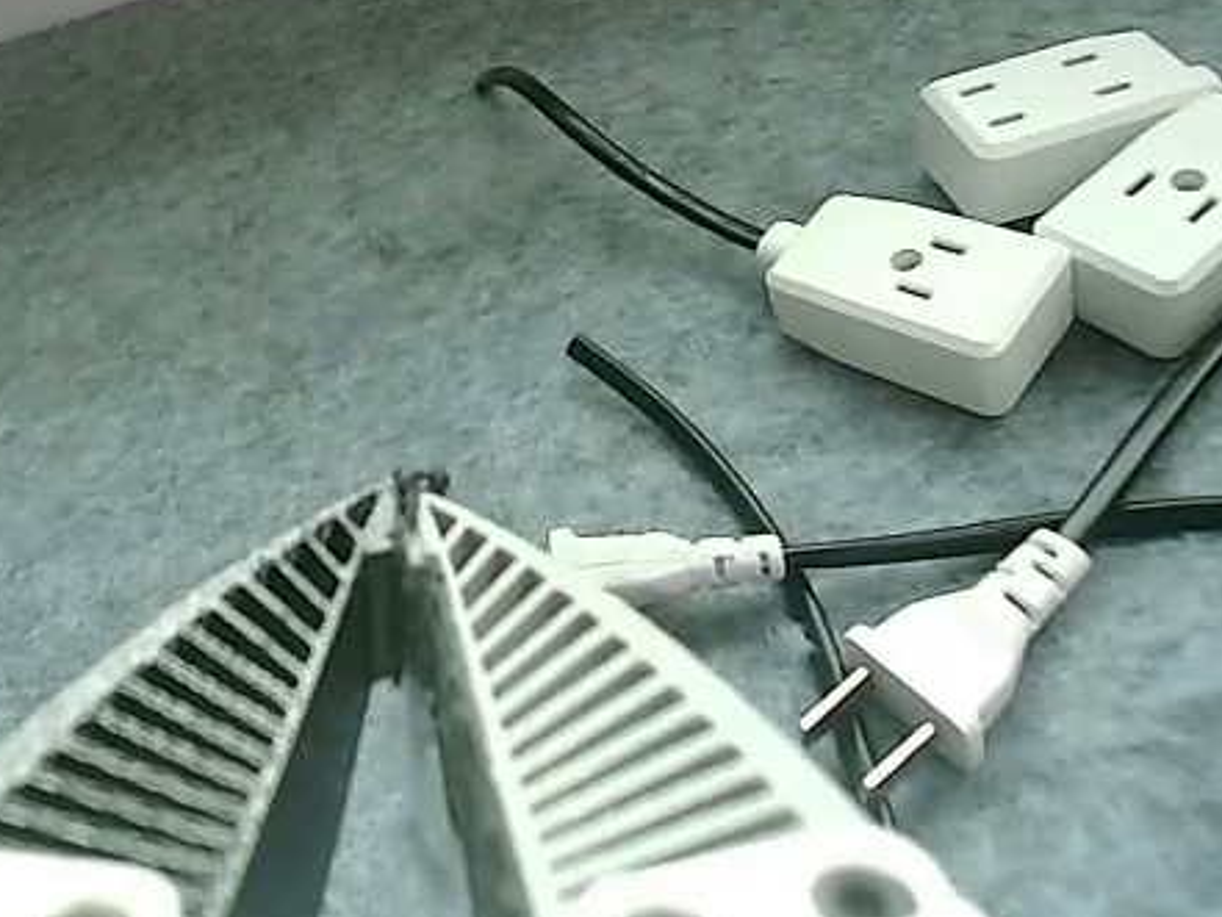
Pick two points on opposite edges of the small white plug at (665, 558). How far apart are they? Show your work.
True span ≈ 1.1 cm
Opposite edges: (664, 601), (667, 534)
Apparent span = √((667 - 664)² + (601 - 534)²) = 67 px
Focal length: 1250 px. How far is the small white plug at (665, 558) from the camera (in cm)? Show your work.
Depth = focal length · true span / apparent span = 1250 · 1.1 / 67 = 20.5 cm
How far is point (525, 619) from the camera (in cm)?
11.1
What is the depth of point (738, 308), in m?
0.264
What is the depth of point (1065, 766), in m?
0.181
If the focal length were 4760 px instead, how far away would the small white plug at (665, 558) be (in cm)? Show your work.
Depth = focal length · true span / apparent span = 4760 · 1.1 / 67 = 78.1 cm
